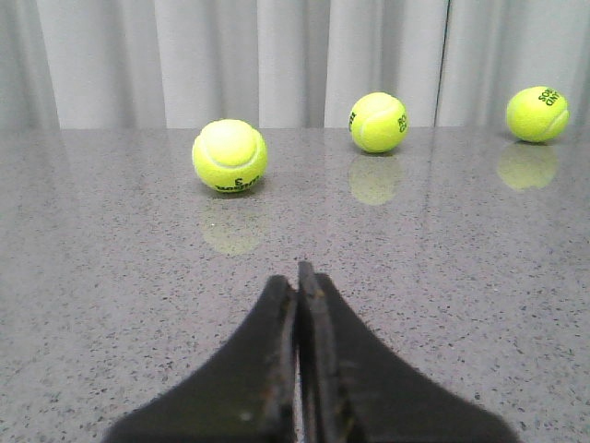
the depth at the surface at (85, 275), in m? 0.30 meters.
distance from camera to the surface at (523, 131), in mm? 551 millimeters.
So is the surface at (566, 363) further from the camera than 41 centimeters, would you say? No.
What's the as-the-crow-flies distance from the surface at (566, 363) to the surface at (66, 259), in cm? 31 centimeters.
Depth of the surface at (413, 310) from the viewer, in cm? 25 centimeters.
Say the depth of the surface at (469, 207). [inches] 15 inches.
